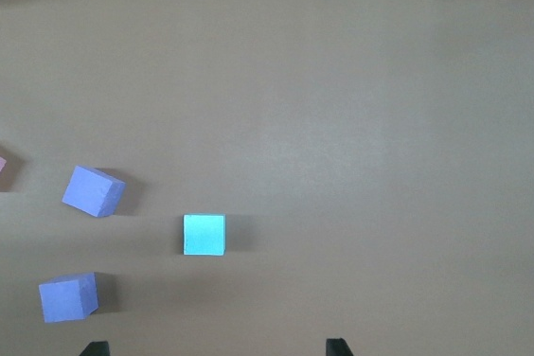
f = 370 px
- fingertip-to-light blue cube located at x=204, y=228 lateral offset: 4.2 cm left
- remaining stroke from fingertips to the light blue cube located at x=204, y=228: 37.6 cm
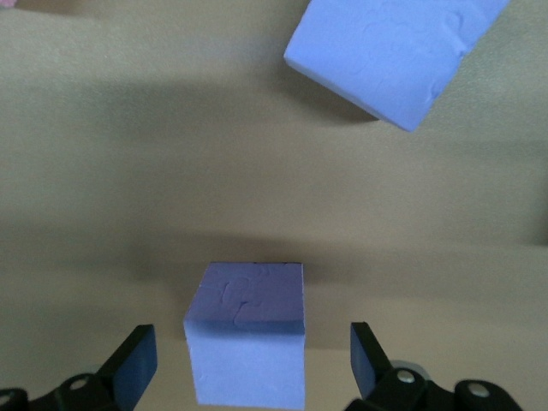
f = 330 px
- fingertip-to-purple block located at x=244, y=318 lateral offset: 0.5 cm left
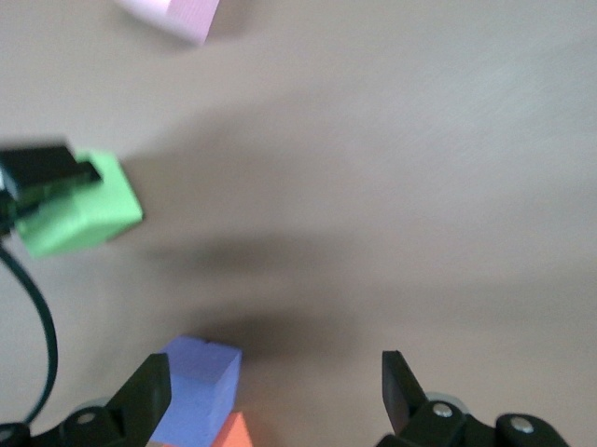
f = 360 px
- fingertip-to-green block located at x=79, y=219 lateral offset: 13.4 cm left
